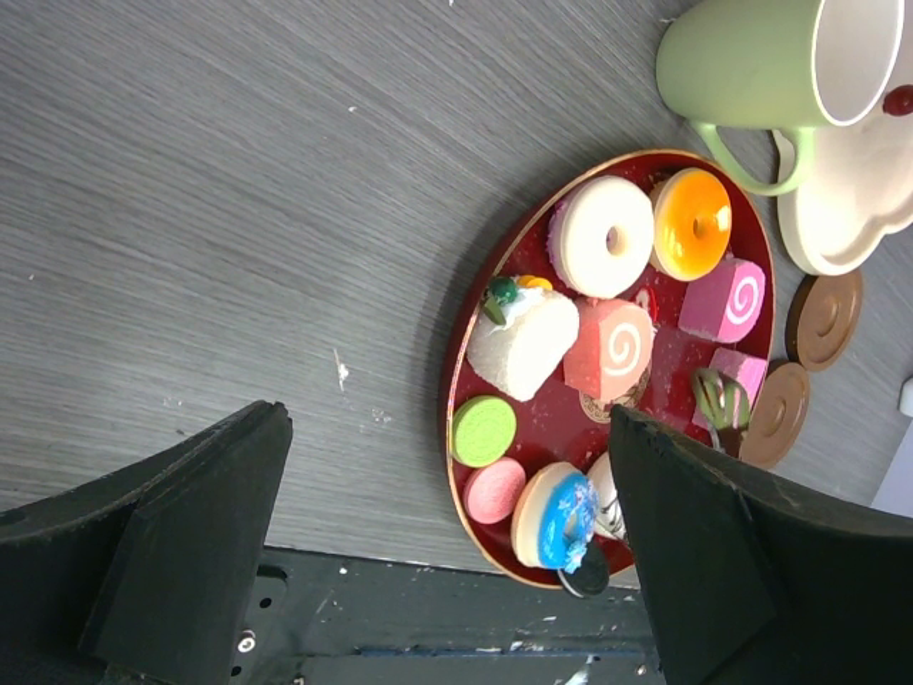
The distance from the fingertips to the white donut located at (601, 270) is 0.196 meters.
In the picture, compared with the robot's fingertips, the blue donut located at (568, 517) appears lower.
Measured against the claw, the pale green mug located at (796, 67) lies right.
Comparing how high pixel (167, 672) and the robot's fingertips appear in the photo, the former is lower.
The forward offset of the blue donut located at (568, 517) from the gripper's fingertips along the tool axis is 0.058 meters.
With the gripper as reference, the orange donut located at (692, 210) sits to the right.
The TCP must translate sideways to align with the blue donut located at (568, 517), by 0.072 meters to the right.
